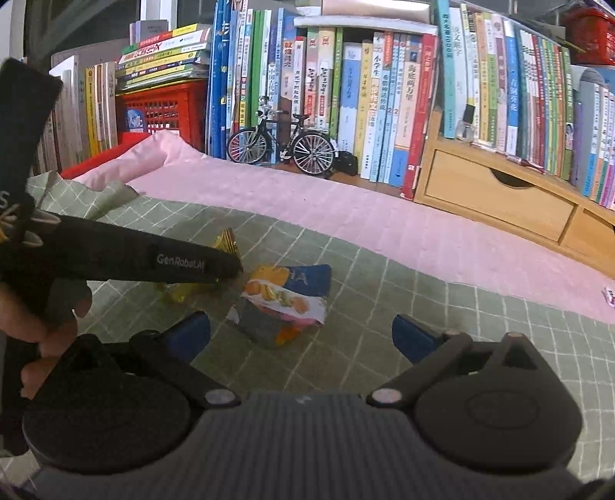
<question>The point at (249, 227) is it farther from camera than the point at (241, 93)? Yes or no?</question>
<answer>no</answer>
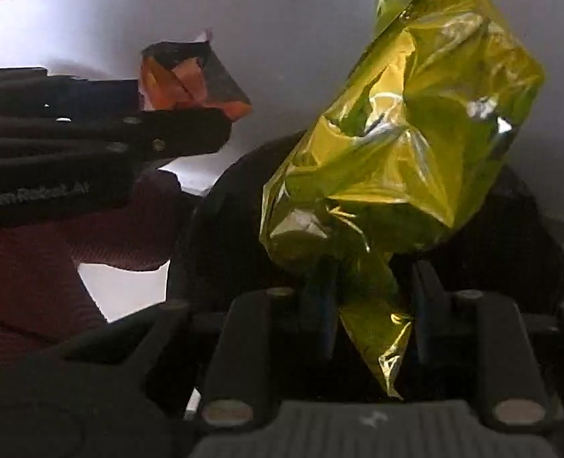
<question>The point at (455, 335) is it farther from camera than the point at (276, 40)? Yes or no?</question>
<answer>no</answer>
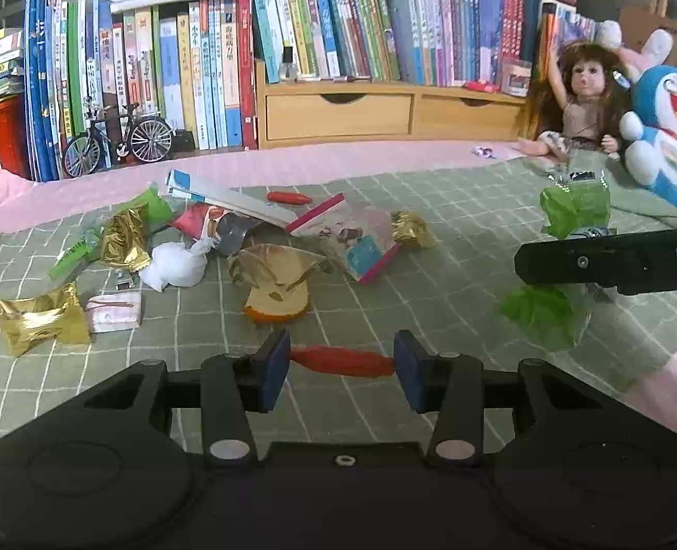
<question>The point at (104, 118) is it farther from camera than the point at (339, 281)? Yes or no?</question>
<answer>yes</answer>
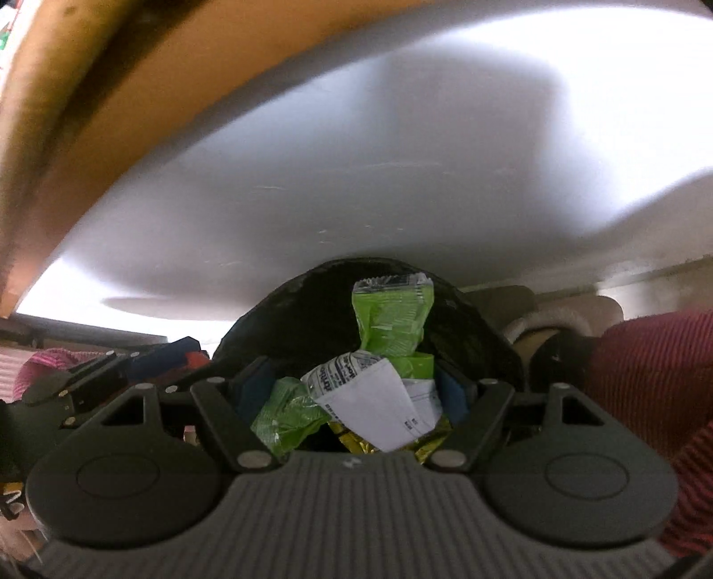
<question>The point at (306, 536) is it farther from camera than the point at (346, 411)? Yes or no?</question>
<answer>no</answer>
